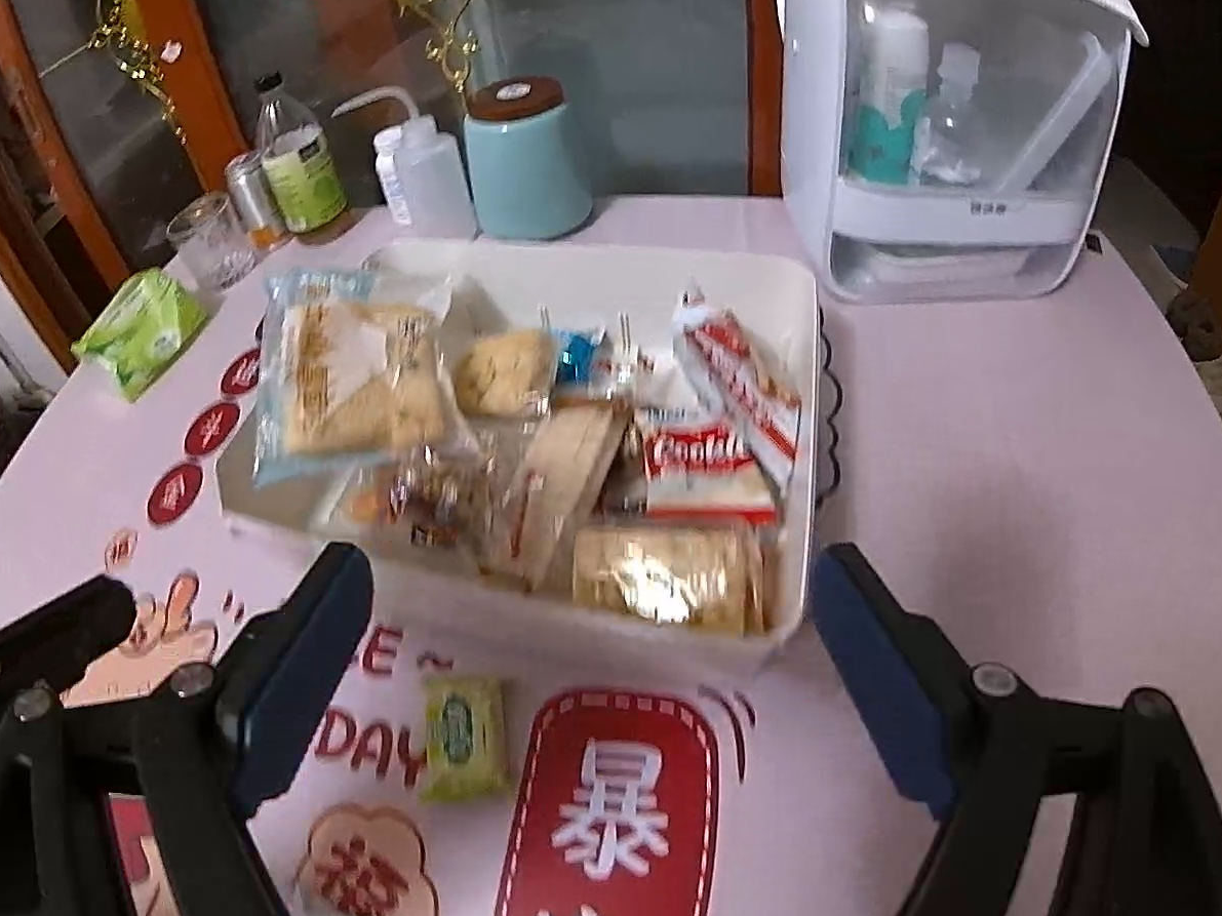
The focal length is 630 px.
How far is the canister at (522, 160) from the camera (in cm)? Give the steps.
True span ≈ 9.3 cm
Edge pixels: (470, 174), (574, 148)
Span in pixels = √((574 - 470)² + (174 - 148)²) = 107 px
Depth = focal length · true span / span in pixels = 630 · 9.3 / 107 = 54.8 cm
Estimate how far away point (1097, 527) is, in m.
0.288
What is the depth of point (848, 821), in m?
0.216
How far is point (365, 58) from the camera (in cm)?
56.7
